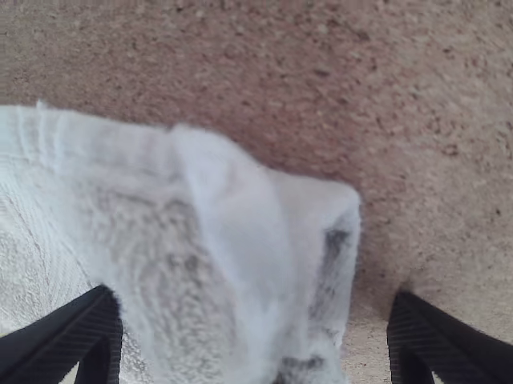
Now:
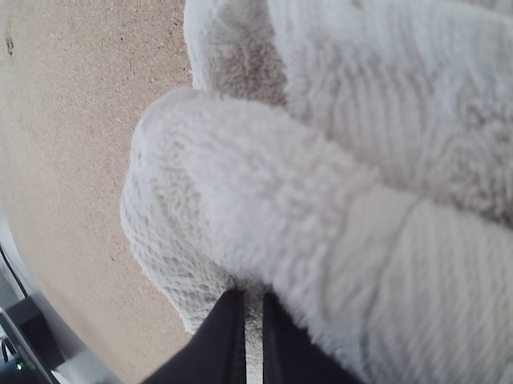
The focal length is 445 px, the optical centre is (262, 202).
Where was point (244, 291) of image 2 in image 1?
on the gripper
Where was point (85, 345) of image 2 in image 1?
out of view
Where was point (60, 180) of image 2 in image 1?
out of view
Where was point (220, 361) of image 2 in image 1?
on the gripper
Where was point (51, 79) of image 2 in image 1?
out of view
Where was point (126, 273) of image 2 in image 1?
out of view
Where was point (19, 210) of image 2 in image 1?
out of view
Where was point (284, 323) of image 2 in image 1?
on the gripper
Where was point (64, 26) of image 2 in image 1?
out of view
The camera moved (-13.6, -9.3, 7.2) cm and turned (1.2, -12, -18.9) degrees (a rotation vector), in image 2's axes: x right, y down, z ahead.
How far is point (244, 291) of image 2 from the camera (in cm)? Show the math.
Same point in image 1: it moves with the camera, so can't triangulate
Depth by eye: about 9.6 cm
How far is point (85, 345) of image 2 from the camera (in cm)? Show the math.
Same point in image 1: out of view, so can't triangulate
Depth by eye: about 35.1 cm
